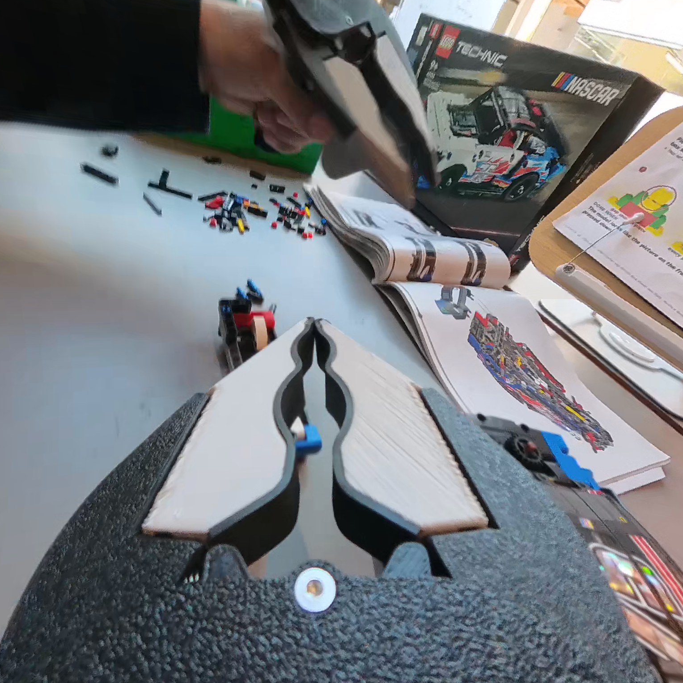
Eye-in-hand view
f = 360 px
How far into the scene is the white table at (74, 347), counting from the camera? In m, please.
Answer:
0.213 meters
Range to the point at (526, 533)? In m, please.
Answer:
0.064 meters
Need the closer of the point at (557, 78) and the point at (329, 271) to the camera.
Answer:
the point at (329, 271)
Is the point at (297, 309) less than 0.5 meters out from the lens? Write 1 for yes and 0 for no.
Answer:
1
